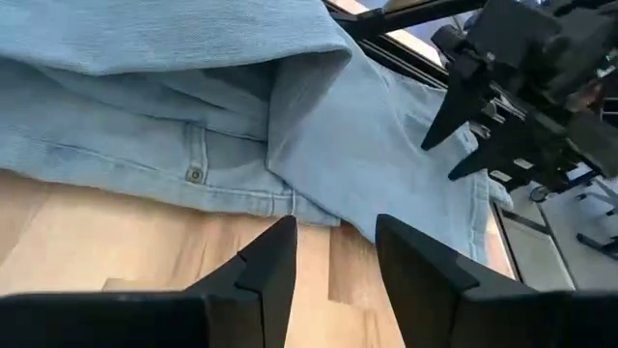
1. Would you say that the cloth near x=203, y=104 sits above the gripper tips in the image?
Yes.
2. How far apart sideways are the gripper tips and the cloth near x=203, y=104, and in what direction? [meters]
Left: 0.086 m.
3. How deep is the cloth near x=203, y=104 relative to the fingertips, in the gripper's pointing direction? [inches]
5.0 in.
